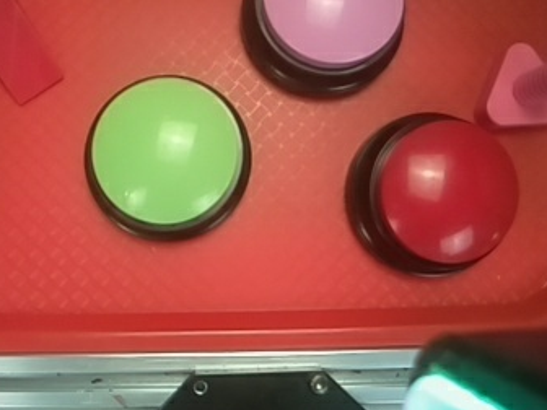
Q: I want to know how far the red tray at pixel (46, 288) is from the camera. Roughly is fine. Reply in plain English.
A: The range from the camera to the red tray at pixel (46, 288) is 27 centimeters.
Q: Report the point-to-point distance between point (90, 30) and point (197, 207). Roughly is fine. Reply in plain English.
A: The straight-line distance between point (90, 30) and point (197, 207) is 12 centimeters.
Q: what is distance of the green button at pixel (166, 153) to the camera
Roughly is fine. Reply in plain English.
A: The photo places the green button at pixel (166, 153) at a depth of 25 centimeters.
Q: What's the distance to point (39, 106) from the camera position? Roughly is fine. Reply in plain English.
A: The depth of point (39, 106) is 28 centimeters.
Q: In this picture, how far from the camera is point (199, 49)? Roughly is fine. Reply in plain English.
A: Seen from the camera, point (199, 49) lies at a depth of 29 centimeters.
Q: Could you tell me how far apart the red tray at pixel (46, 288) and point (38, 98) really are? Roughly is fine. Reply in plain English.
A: The red tray at pixel (46, 288) and point (38, 98) are 10 centimeters apart.
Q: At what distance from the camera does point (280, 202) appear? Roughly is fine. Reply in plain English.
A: From where the picture was taken, point (280, 202) is about 29 centimeters away.
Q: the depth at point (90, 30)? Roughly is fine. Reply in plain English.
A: Point (90, 30) is at a depth of 28 centimeters.
